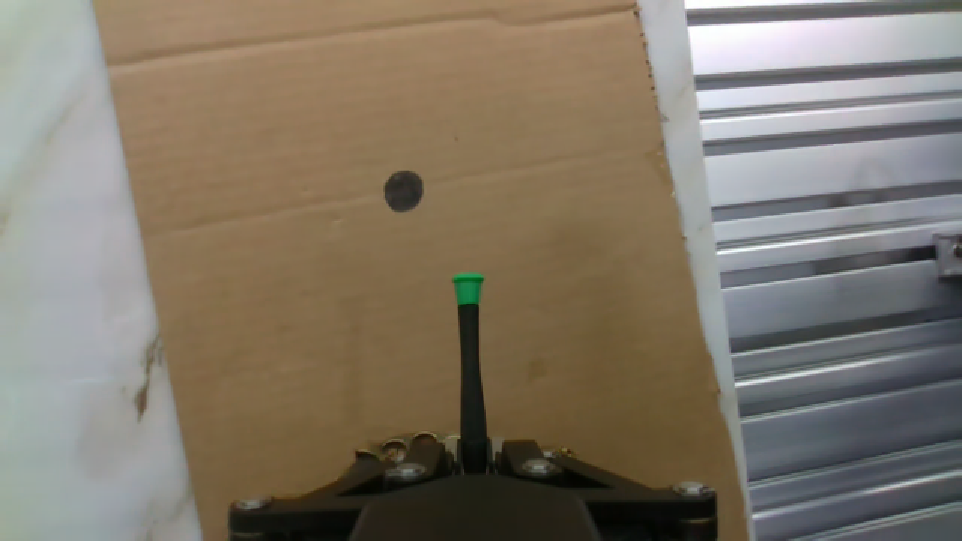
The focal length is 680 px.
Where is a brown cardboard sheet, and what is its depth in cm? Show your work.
Pixel: (289, 98)
Opposite edges: (149, 269), (689, 269)
Size in pixels = 689 - 149 = 540 px
Actual size ~ 29.5 cm
Depth = focal length * actual size / size in pixels = 680 * 29.5 / 540 = 37.1 cm
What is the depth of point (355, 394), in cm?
36.0
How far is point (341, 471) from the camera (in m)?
0.36
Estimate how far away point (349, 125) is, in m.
0.36
